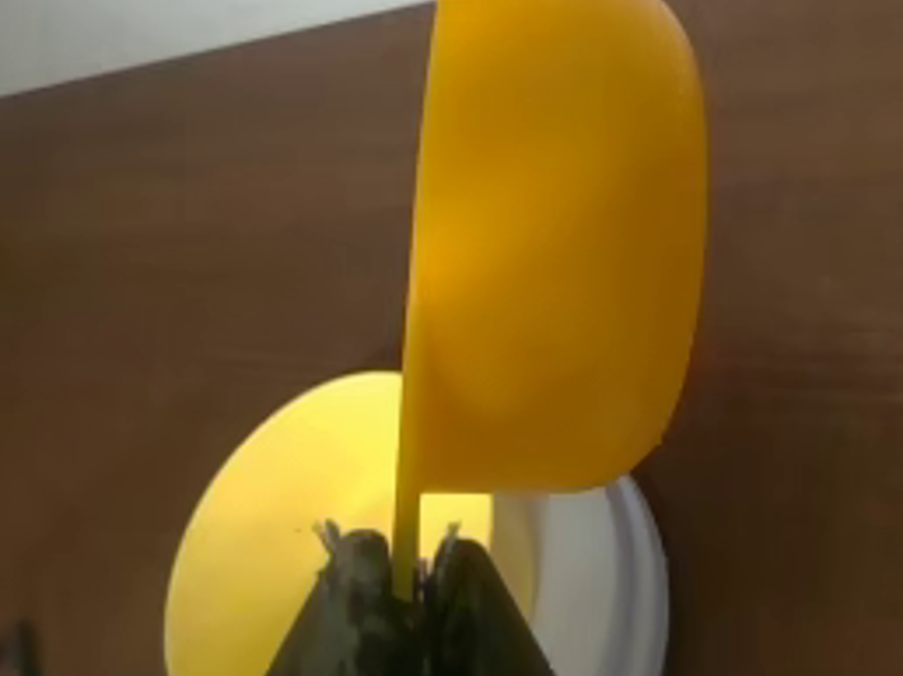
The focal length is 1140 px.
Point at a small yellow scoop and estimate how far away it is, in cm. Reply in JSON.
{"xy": [565, 141], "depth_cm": 10.2}
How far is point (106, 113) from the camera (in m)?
0.801
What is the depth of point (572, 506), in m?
0.351
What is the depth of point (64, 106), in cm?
85.3
